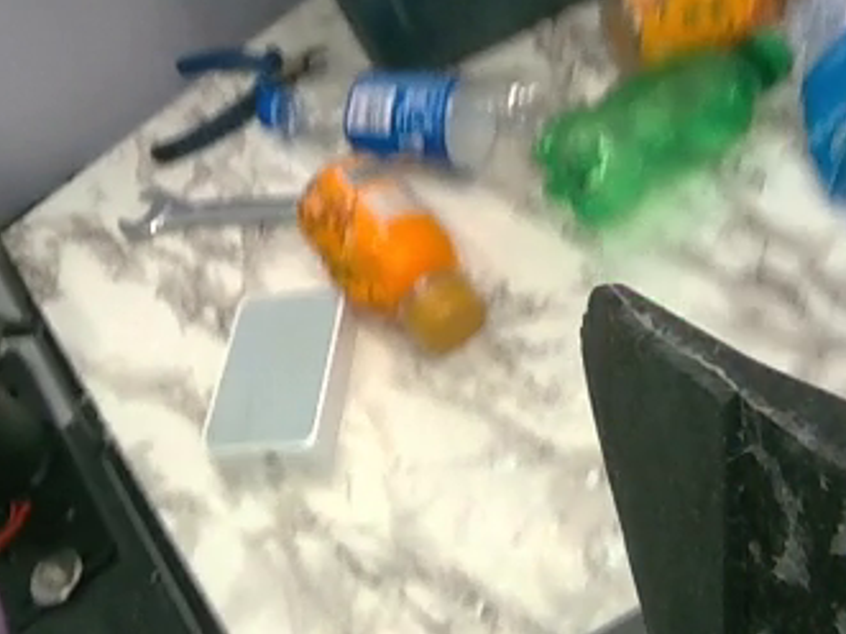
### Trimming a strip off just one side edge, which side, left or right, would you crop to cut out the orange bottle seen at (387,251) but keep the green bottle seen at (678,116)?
left

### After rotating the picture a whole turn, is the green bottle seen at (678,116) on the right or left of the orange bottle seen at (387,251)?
right

